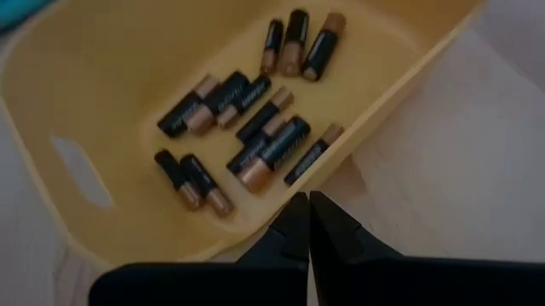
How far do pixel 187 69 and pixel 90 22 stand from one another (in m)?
0.06

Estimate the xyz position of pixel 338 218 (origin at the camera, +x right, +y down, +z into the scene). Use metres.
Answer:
(0.018, 0.018, 0.079)

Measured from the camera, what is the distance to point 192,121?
172 mm

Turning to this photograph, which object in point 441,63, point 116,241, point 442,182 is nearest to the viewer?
point 116,241

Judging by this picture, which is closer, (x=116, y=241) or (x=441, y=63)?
(x=116, y=241)

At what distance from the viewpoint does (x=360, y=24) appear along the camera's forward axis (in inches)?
7.37

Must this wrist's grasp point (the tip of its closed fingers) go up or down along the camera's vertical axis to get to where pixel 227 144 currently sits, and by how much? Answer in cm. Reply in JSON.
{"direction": "up", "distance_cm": 2.5}

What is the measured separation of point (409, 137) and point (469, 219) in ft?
0.17

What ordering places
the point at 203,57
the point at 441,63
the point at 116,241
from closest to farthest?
1. the point at 116,241
2. the point at 441,63
3. the point at 203,57

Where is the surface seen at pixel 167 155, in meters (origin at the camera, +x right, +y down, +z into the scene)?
(-0.065, 0.001, 0.169)

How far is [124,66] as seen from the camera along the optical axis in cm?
16.5

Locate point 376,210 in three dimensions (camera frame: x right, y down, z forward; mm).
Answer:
(52, 28, 142)

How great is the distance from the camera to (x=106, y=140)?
16.1 centimetres

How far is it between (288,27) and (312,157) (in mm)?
93

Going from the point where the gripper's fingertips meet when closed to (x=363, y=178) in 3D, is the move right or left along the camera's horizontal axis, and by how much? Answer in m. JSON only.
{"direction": "right", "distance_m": 0.037}

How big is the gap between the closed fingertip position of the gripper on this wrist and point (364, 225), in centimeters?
5.0

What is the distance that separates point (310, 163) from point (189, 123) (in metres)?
0.08

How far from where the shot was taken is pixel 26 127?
120 millimetres

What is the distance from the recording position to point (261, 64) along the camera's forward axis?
179 millimetres

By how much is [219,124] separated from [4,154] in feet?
0.58

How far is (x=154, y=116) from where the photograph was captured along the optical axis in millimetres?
187

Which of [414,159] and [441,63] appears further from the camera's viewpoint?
[441,63]

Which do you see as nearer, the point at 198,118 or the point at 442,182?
the point at 442,182

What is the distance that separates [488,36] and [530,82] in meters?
0.04

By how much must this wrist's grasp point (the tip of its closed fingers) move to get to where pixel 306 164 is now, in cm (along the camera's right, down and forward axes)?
(0.7, -1.3, 4.2)

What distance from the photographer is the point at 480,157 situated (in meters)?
0.14

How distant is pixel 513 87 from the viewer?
15.5cm
